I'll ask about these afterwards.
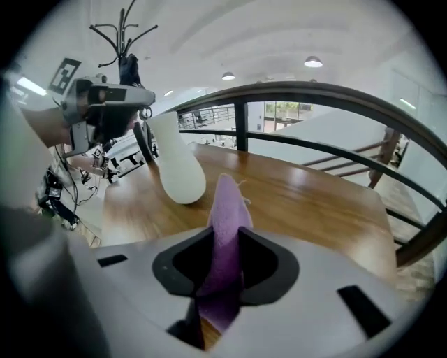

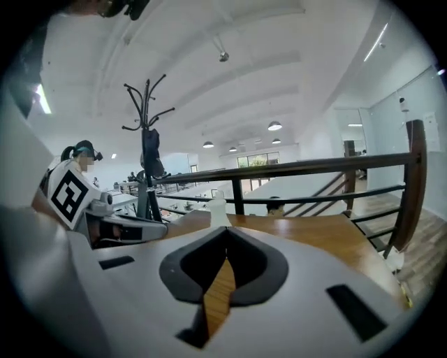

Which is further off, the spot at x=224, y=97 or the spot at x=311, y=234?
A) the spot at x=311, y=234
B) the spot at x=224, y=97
B
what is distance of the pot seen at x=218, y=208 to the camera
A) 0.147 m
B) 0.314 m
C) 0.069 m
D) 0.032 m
B
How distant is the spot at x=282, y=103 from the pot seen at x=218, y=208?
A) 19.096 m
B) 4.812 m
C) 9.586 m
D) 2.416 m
B
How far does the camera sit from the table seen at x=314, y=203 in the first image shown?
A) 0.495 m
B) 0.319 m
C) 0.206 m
C
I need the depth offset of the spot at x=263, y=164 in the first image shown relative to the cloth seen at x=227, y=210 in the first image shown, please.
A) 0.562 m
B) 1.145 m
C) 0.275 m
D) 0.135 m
C
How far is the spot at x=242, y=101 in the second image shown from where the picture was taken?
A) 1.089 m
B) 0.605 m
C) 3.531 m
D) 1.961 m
C
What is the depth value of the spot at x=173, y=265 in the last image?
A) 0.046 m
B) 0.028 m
A
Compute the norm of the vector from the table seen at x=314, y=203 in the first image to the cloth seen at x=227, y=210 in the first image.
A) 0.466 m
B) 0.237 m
B
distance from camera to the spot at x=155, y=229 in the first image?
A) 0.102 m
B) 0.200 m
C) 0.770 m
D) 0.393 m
B
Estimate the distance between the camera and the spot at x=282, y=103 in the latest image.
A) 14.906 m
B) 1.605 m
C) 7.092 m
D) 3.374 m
D
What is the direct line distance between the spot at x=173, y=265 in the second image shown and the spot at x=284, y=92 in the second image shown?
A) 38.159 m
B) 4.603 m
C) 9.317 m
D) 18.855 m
B
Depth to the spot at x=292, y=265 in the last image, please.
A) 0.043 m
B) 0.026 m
A
